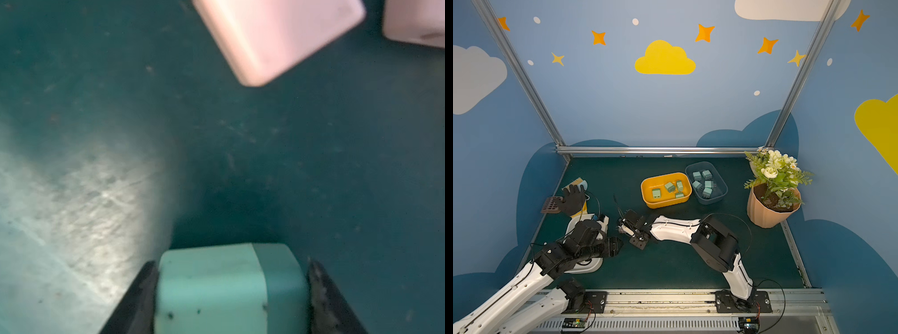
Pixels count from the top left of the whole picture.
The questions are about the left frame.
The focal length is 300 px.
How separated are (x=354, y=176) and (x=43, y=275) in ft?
0.387

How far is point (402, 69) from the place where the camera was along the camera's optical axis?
110mm

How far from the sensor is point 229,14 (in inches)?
3.07

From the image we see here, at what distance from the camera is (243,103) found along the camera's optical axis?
4.20 inches

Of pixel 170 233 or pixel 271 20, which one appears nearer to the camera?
pixel 271 20

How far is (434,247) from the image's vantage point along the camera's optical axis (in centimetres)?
12.5

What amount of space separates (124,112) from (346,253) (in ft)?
0.318

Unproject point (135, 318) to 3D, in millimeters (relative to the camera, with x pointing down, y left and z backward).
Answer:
(36, 23, -85)

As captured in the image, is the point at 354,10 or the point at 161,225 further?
the point at 161,225

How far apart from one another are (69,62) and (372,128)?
0.113m

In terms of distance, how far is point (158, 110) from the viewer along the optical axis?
104 millimetres

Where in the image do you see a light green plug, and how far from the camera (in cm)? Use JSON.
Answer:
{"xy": [227, 314], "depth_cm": 8.4}

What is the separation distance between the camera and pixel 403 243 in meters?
0.123

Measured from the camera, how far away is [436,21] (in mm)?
87

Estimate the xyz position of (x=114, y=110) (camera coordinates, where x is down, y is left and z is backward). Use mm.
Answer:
(-19, 38, -103)

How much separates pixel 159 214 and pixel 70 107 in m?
0.047

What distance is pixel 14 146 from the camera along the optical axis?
102 millimetres
